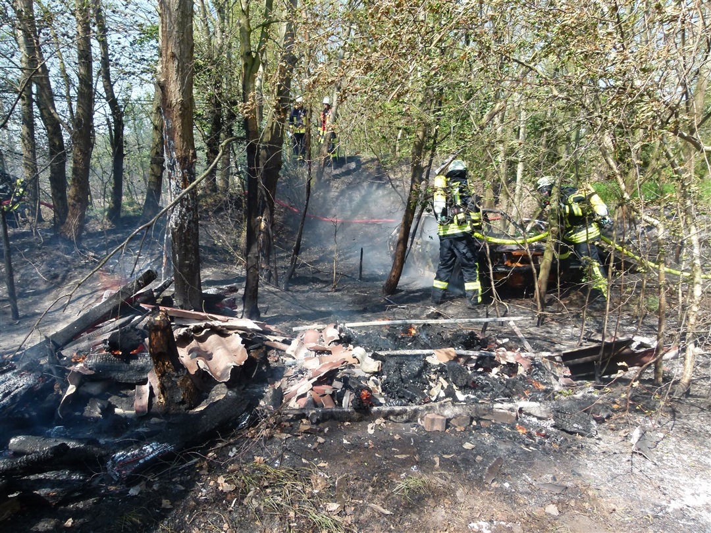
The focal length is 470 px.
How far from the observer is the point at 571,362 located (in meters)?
5.18

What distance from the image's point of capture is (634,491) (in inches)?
140

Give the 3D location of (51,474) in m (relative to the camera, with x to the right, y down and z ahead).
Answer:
(-2.26, 1.55, 3.48)

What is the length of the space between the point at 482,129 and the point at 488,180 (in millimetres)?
918

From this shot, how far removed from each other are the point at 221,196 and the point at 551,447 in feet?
27.0

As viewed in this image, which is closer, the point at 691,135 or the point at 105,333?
the point at 691,135

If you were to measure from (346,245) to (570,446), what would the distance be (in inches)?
362

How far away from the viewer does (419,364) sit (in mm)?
5152

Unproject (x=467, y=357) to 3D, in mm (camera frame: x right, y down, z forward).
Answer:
(1283, 1048, 5375)

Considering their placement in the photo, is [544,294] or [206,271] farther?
[206,271]

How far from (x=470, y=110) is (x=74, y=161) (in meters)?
8.29

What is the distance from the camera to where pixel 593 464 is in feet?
12.7

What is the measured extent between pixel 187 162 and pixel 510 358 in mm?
4395

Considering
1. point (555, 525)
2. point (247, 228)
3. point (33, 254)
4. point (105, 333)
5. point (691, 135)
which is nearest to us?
point (555, 525)

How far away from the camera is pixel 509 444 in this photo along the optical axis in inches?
164

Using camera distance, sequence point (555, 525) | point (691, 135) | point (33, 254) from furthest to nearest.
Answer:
point (33, 254), point (691, 135), point (555, 525)

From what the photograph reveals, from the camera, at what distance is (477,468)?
384cm

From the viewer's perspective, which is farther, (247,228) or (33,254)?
(33,254)

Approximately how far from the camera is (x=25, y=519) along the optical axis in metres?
3.22

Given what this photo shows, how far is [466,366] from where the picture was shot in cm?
528

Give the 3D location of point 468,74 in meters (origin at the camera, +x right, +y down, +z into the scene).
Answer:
(1.40, -2.38, 5.79)

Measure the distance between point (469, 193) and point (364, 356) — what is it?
317cm

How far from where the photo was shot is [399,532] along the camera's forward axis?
125 inches
